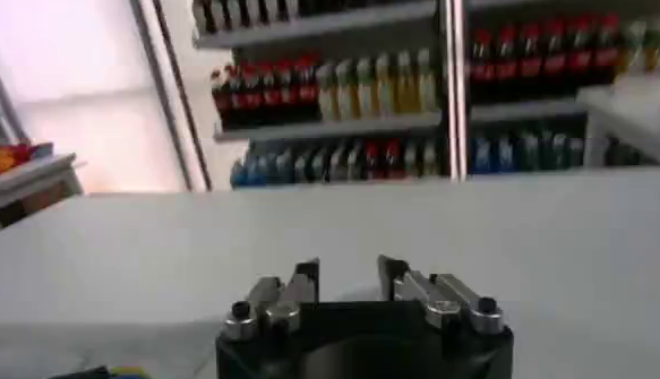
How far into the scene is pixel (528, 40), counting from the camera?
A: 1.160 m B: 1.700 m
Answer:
A: 1.160 m
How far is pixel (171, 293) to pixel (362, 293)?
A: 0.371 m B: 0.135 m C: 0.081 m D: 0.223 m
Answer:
D: 0.223 m
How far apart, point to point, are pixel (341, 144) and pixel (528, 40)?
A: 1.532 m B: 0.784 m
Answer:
B: 0.784 m
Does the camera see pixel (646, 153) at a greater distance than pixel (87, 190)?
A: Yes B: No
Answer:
B: No
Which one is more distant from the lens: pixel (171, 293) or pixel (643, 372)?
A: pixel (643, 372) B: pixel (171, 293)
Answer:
B: pixel (171, 293)
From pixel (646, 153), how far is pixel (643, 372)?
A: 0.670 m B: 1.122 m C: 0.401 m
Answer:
A: 0.670 m
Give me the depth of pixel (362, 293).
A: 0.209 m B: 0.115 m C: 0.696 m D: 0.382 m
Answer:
D: 0.382 m
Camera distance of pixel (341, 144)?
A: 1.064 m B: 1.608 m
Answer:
B: 1.608 m
